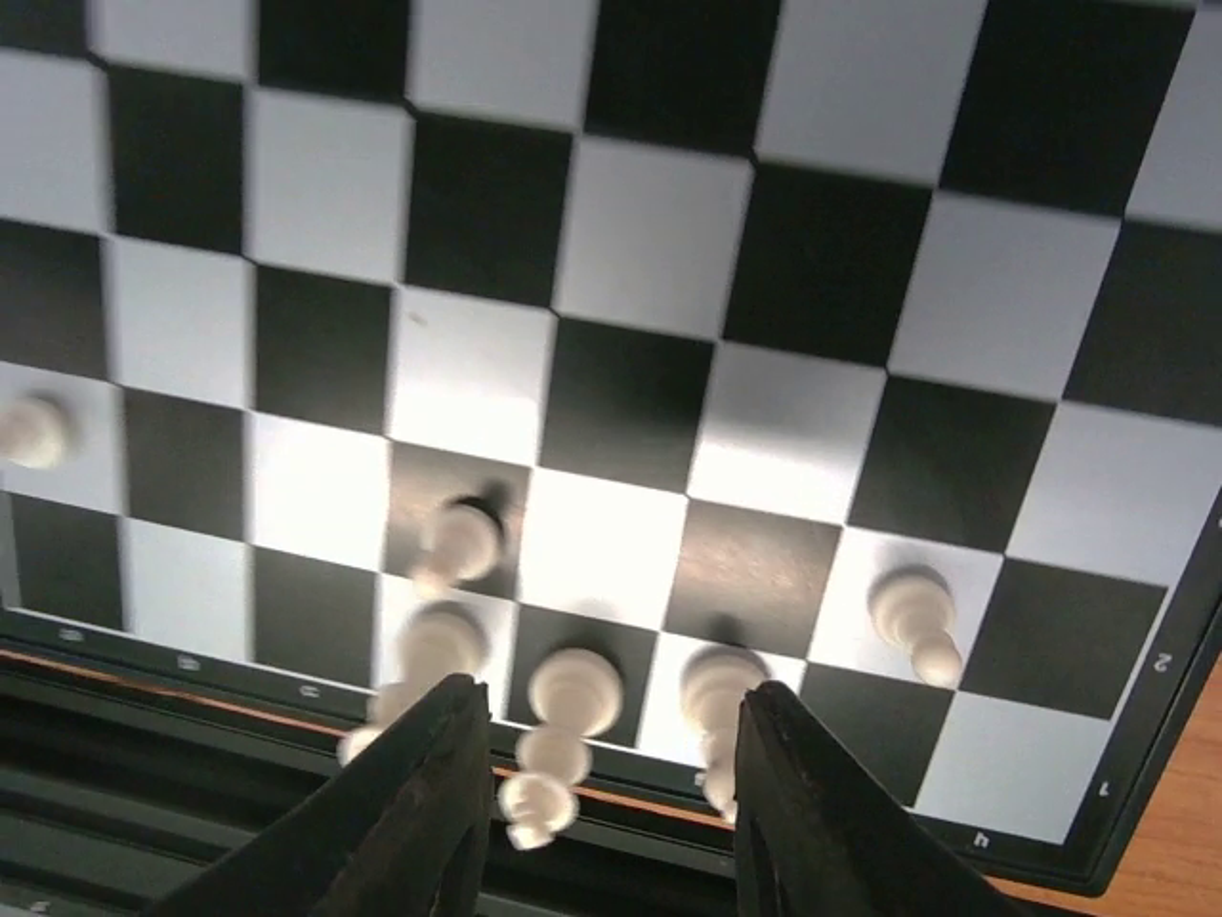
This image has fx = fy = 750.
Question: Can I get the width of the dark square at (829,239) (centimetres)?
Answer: 3.0 centimeters

